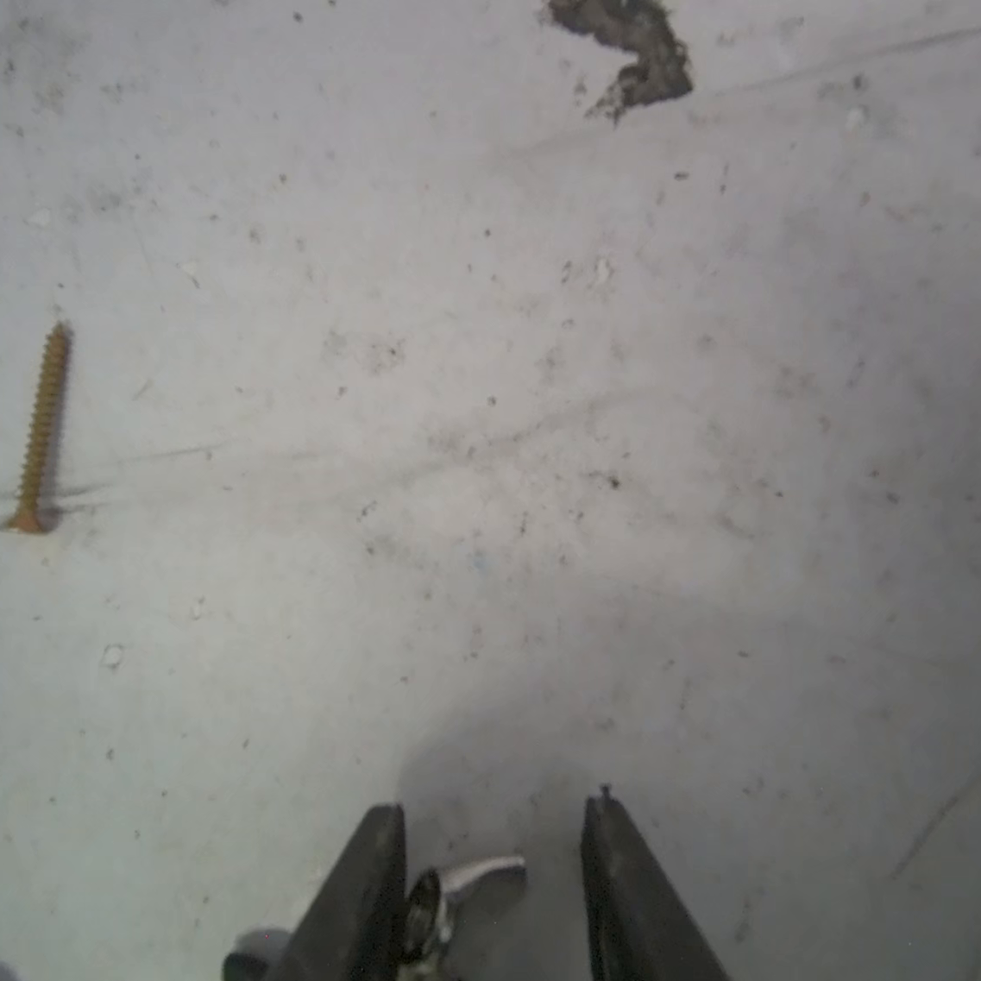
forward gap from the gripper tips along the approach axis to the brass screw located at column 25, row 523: 3 centimetres
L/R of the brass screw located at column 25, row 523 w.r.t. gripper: left
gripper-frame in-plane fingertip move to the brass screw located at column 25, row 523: 8 centimetres left, 4 centimetres up
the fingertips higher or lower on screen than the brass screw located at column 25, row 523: lower
